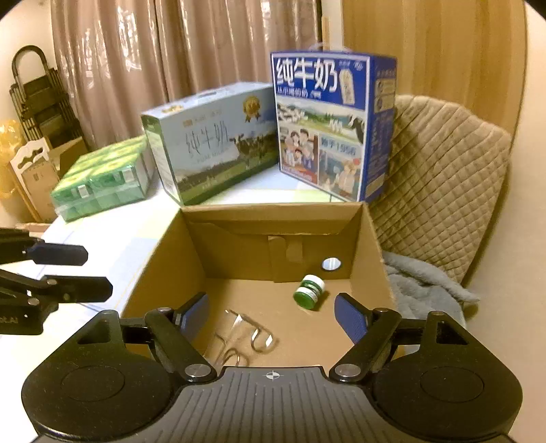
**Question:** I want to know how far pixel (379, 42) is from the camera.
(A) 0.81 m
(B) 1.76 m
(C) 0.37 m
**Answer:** C

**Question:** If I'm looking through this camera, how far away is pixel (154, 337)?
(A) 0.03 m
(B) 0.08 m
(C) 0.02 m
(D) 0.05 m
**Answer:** B

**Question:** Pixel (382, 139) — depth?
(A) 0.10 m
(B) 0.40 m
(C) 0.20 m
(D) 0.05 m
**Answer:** B

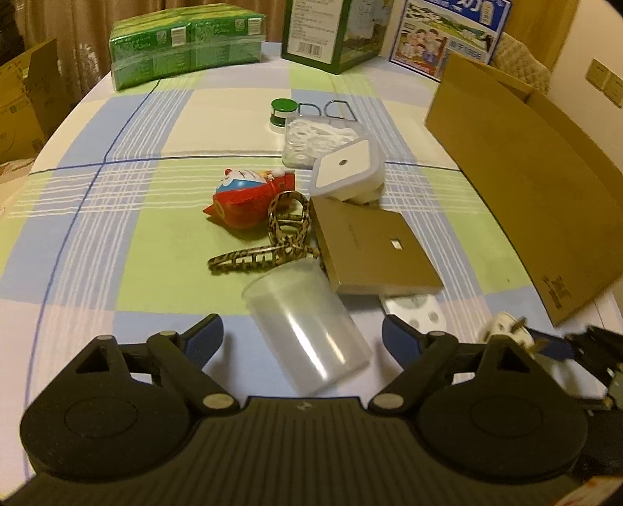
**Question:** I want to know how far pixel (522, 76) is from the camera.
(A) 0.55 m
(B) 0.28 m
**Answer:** A

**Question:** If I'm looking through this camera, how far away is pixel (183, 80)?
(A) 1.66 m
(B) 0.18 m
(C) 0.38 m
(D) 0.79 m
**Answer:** C

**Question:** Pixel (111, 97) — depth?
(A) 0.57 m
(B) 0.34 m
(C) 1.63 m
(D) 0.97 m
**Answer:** B

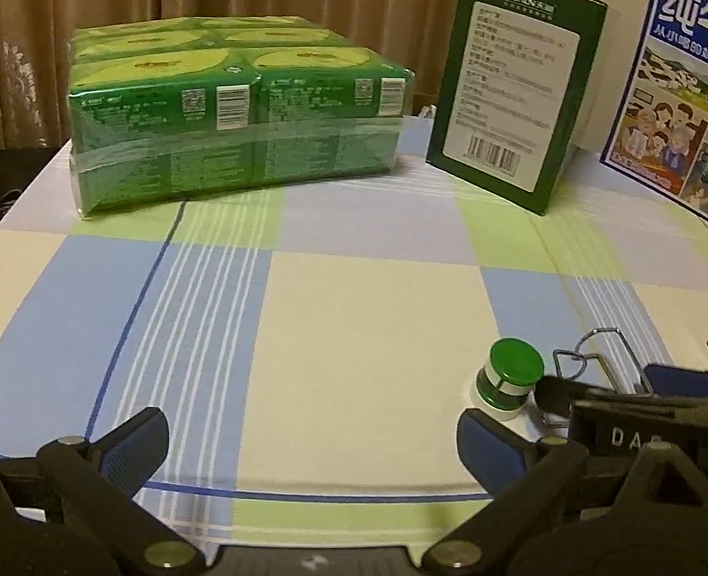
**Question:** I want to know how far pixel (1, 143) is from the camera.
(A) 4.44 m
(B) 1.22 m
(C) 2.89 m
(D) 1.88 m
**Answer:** B

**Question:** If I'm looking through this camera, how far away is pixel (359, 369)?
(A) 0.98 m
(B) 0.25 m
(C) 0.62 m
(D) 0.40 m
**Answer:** B

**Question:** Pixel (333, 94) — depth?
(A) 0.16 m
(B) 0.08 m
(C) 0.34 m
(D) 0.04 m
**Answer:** C

